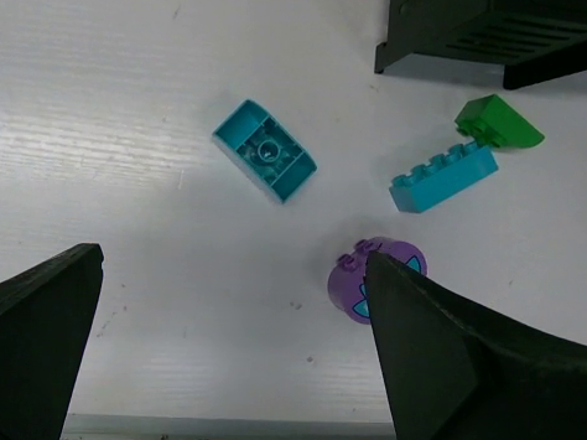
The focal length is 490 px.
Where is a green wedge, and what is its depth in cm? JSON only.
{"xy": [498, 124], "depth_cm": 32.1}
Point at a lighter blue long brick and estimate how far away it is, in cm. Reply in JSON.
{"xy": [445, 176], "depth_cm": 31.7}
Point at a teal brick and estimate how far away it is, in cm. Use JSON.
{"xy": [265, 150], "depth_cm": 29.3}
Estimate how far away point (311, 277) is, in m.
0.340
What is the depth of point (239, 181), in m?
0.329
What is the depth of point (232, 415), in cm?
33.7
